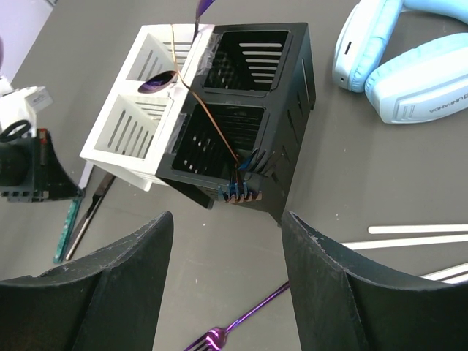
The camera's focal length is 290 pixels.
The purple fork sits 0.246 meters from the gripper's fingertips.
